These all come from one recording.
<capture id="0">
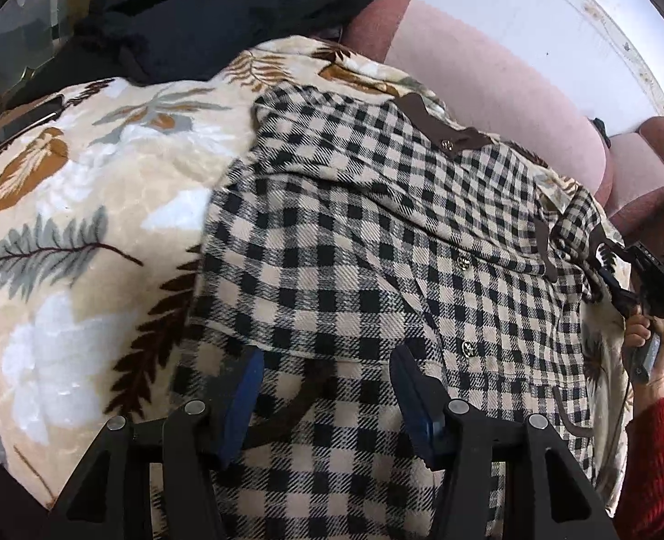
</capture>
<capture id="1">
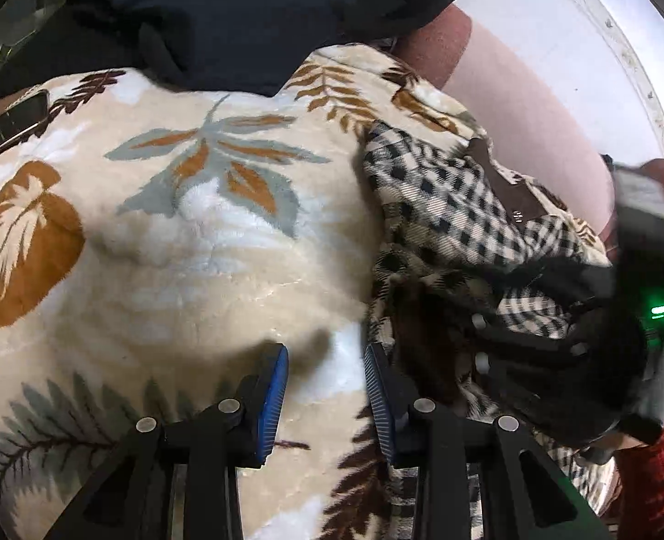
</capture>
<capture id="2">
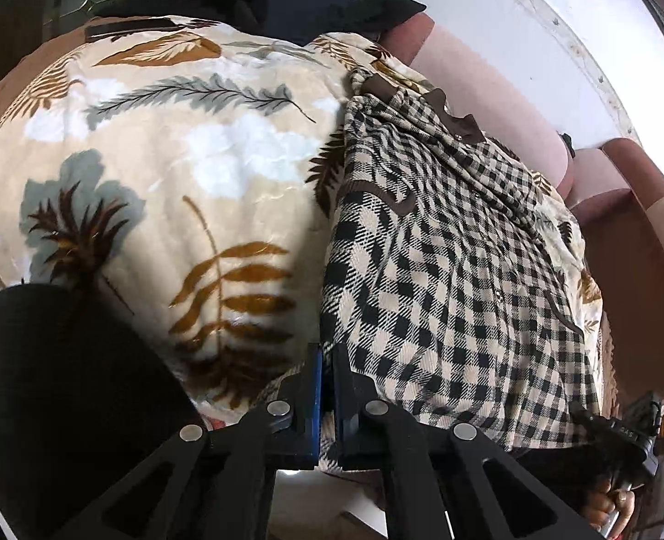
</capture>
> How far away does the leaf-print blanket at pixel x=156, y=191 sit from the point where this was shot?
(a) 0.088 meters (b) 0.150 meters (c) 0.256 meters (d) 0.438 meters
b
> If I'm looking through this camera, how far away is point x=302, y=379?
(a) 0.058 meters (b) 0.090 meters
b
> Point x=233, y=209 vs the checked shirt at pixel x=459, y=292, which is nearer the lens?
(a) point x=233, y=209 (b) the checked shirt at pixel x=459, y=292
a
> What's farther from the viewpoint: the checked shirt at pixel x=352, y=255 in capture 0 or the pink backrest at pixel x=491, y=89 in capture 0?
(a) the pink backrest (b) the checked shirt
a
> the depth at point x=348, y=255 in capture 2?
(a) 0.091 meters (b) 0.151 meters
b
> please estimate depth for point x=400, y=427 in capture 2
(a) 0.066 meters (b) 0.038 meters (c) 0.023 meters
a
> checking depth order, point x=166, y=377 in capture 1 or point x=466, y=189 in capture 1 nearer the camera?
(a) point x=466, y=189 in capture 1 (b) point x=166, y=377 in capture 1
b
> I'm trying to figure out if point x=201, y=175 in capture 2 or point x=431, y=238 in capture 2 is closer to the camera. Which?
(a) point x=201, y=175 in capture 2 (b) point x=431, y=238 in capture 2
a
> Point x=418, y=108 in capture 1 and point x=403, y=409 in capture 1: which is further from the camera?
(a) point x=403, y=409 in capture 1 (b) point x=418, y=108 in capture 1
b
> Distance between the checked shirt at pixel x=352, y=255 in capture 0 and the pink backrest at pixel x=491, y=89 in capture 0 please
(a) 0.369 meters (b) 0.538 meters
b
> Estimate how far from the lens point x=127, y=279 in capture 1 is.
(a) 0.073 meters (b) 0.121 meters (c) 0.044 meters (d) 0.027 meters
b
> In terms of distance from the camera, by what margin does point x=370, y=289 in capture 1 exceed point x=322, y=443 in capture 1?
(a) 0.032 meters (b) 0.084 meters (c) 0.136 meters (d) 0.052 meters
d
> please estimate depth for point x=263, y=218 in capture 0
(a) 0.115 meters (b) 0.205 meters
b
